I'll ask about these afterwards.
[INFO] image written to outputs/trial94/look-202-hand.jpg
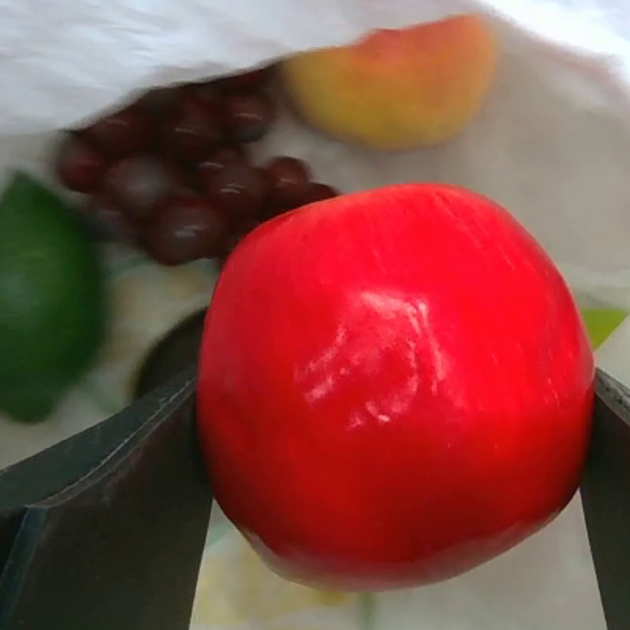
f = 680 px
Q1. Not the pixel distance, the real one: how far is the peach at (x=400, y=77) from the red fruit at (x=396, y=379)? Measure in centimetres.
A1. Roughly 15.7cm

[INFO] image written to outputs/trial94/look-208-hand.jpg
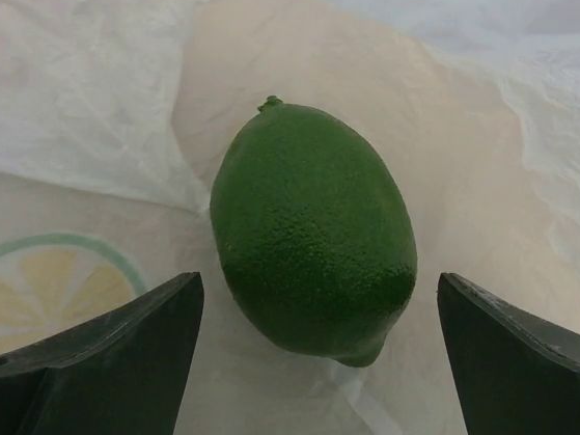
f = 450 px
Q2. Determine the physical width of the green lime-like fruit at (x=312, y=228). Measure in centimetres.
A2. Roughly 7.3cm

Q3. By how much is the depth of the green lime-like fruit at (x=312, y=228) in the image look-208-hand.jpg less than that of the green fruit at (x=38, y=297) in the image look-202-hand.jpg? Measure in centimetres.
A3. 9.4cm

